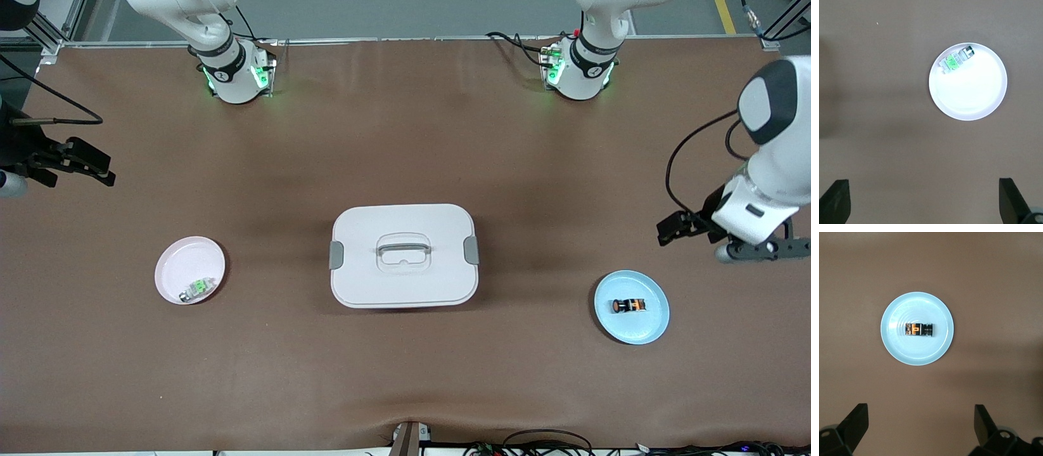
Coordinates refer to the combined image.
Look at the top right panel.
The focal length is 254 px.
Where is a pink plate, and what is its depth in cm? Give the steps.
Position in the image: (979, 100)
Edges: (928, 81), (1007, 81)
Size in the image = 1007 - 928 = 79 px
True size ≈ 18.8 cm
Depth = focal length × true size / size in the image = 254 × 18.8 / 79 = 60.4 cm
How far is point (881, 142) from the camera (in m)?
0.64
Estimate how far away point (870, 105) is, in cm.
62.4
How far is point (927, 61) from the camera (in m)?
0.61
